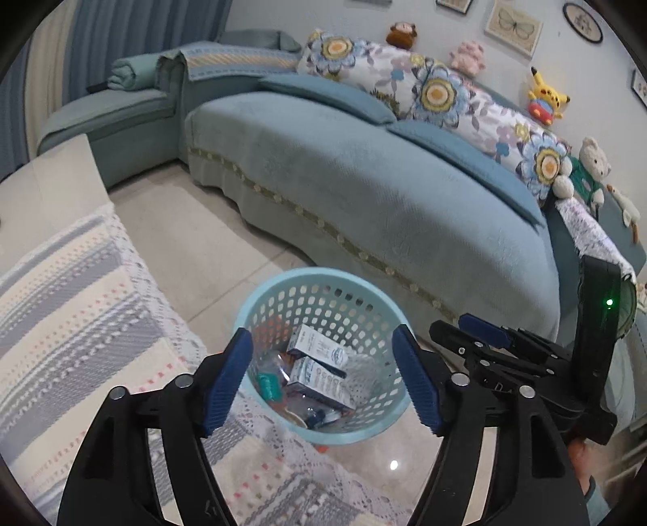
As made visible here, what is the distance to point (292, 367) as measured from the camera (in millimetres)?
422

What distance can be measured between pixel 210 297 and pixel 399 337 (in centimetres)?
68.3

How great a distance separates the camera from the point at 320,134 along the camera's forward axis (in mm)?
643

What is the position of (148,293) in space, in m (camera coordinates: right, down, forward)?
(-0.193, 0.029, 0.224)

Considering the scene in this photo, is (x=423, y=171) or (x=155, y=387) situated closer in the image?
(x=155, y=387)

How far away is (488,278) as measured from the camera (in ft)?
1.664

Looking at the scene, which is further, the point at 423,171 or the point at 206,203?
the point at 206,203

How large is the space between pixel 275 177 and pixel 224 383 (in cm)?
71.7

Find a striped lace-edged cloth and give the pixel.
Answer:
(73, 308)

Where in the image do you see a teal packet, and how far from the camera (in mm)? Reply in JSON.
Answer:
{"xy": [269, 384], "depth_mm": 360}

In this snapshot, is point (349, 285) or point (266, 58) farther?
point (266, 58)

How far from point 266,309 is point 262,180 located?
516 millimetres

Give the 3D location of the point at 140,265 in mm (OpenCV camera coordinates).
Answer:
(-224, -2, 244)

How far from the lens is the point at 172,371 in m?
0.181

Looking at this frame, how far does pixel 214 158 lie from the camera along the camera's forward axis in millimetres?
856

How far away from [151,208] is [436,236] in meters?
1.052

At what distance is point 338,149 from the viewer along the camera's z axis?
23.80 inches

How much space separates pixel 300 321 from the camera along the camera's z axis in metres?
0.479

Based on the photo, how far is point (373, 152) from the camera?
624 mm

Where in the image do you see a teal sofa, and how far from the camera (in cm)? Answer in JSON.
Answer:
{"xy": [384, 194], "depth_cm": 56.2}

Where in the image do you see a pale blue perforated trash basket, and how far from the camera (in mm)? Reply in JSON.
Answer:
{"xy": [279, 285], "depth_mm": 374}
